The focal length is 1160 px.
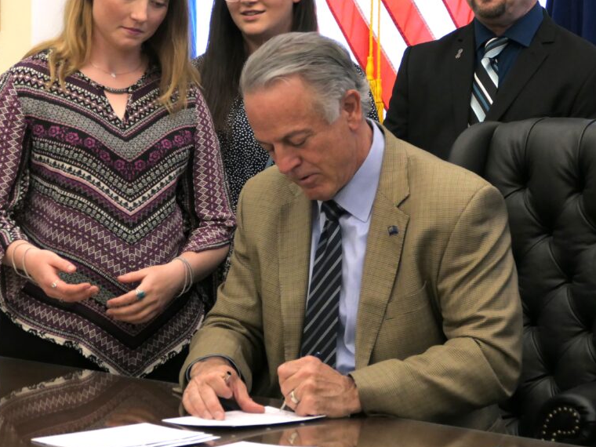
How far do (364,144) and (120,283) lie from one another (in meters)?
0.61

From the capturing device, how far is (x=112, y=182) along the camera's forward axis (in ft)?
8.30

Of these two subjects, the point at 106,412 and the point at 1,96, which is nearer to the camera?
the point at 106,412

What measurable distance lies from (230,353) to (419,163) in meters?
0.54

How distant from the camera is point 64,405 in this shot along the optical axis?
213 cm

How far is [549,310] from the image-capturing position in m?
2.59

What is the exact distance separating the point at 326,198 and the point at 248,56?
102 centimetres

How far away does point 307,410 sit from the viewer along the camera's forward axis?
6.71 feet

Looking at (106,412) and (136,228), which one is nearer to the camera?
(106,412)

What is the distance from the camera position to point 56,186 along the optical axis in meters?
2.54

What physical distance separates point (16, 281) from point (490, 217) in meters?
1.02

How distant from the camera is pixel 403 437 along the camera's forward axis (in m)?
1.91

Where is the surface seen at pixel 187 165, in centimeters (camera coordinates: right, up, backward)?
(-25, 13, -264)

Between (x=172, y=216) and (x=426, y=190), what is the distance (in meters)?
0.62

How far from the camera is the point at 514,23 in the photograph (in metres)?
3.34

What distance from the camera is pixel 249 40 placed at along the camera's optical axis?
321cm

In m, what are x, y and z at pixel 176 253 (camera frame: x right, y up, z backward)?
(-0.27, -0.07, -2.61)

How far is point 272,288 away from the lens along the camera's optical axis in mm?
2400

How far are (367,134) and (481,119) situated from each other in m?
0.97

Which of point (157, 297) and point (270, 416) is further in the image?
point (157, 297)

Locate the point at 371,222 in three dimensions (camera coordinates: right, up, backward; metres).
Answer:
(0.15, 0.00, -2.31)
